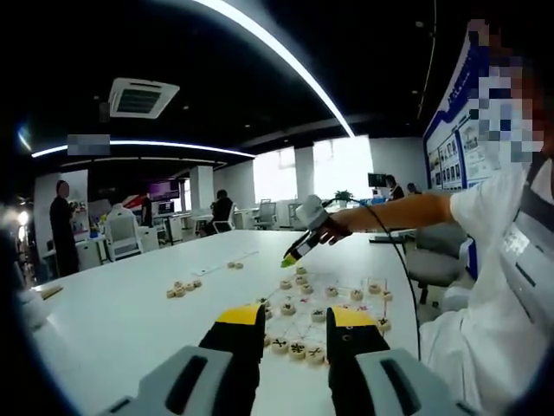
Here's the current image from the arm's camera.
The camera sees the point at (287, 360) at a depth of 200 millimeters.
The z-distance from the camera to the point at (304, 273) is 508 millimeters.
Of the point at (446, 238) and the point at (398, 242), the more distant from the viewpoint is the point at (446, 238).
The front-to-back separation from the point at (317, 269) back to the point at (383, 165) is 3730 millimeters.
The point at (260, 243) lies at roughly 904 millimeters from the camera.
